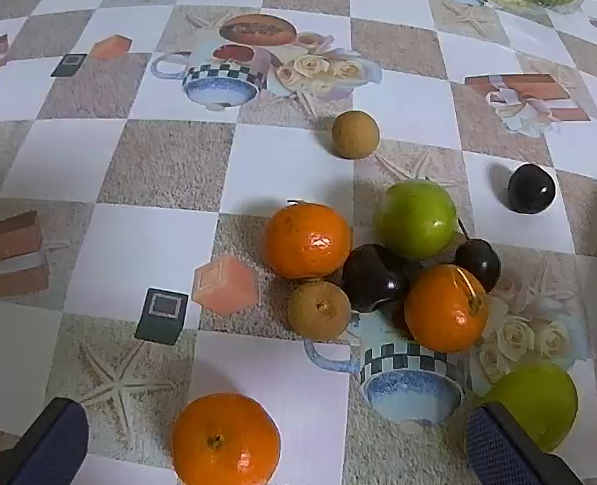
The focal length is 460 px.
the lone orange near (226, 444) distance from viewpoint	0.14 m.
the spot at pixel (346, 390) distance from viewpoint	0.19 m.
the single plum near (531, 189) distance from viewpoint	0.23 m.
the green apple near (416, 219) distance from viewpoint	0.18 m.
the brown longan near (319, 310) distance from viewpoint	0.18 m.
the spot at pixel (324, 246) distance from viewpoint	0.19 m.
